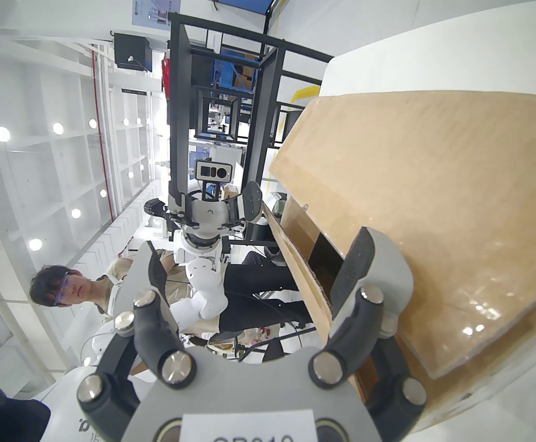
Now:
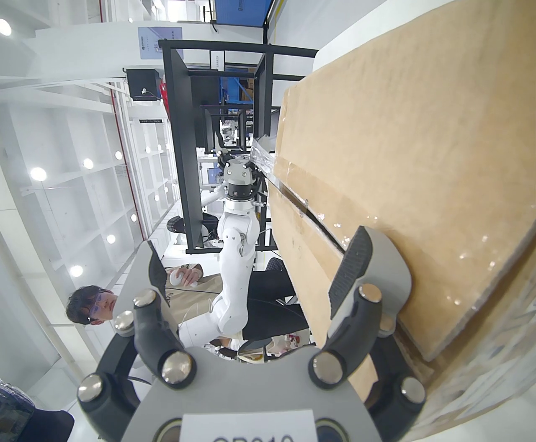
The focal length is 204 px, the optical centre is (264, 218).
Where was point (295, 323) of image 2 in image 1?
[271, 317]
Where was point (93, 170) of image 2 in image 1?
[63, 136]
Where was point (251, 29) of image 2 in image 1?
[253, 14]
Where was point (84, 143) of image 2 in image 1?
[56, 106]
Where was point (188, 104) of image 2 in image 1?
[187, 84]
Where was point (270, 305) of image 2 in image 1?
[247, 299]
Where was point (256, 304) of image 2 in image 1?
[232, 296]
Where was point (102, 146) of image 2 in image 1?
[75, 112]
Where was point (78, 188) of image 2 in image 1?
[44, 155]
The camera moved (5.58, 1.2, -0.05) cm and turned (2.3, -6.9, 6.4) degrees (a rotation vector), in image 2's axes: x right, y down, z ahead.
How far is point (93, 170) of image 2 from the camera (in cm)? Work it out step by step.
In image 1: (63, 136)
Lens distortion: too large to triangulate
Depth by eye: about 390.0 cm
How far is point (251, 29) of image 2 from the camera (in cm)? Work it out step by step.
In image 1: (253, 14)
Lens distortion: too large to triangulate
Depth by eye: about 291.1 cm
